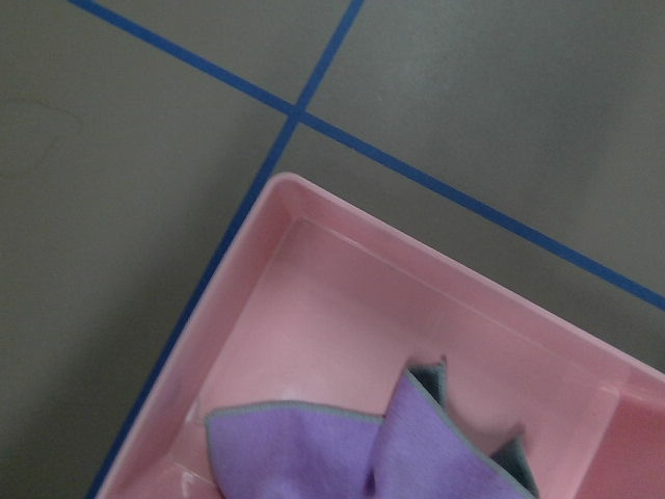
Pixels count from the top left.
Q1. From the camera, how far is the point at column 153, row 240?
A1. Looks like 39.9 centimeters.

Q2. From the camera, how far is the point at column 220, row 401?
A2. Looks like 38.3 centimeters.

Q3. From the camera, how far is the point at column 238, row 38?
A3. Looks like 41.3 centimeters.

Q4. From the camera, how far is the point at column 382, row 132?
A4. Looks like 40.7 centimeters.

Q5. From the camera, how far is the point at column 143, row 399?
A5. Looks like 38.8 centimeters.

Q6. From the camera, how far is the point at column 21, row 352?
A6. Looks like 39.0 centimeters.

